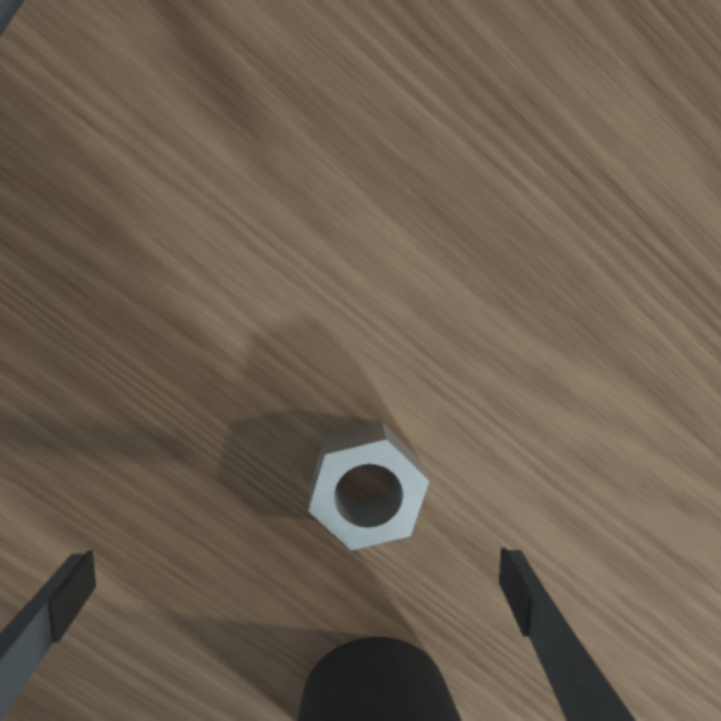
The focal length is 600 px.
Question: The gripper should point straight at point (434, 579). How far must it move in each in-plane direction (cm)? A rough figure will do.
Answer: Approximately 4 cm right and 4 cm down.

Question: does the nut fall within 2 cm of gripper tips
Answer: no

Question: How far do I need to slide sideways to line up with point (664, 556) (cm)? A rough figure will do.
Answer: Probably 12 cm right.

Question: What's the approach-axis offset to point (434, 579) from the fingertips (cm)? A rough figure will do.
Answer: I'd say 5 cm.

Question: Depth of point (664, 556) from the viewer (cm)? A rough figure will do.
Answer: 21 cm or so.

